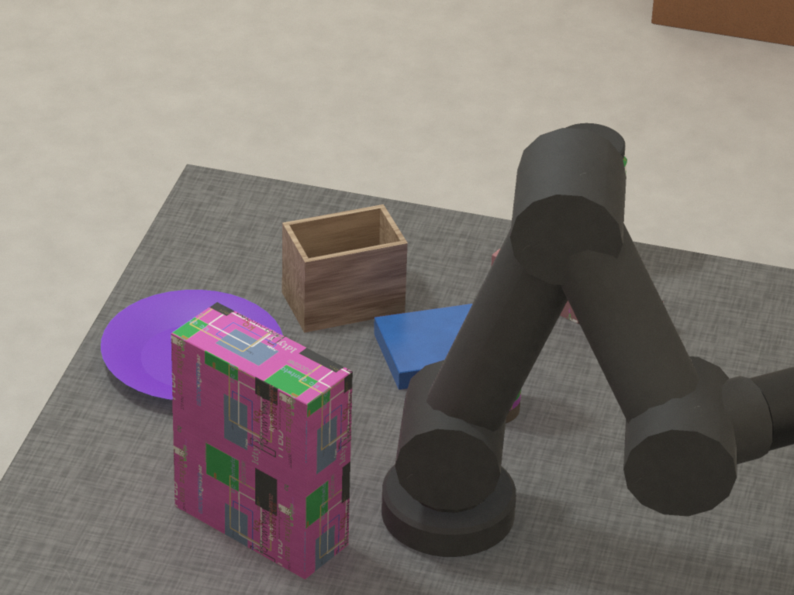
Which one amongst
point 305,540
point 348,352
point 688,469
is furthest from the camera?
point 348,352

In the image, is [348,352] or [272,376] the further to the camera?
[348,352]

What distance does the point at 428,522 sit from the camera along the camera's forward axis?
2.67 m

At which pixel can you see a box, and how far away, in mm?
[261, 438], 2599 mm

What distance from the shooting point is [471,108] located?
477.2cm

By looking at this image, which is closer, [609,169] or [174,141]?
[609,169]

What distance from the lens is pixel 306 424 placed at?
100.30 inches

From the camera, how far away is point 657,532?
2724 mm

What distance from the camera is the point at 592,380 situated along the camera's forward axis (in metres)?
2.91

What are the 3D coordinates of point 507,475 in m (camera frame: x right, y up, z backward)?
(0.104, -0.168, -2.731)

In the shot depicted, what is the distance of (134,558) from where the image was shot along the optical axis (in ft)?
8.77

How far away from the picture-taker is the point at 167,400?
9.391 ft

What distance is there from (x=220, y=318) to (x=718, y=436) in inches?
18.93

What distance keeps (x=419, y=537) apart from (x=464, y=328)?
215mm

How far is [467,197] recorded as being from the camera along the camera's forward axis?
4.56 m

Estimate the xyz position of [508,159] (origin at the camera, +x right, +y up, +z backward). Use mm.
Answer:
(179, 221, -4651)

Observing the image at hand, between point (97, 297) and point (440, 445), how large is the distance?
1.77 m

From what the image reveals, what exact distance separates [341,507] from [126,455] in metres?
0.25
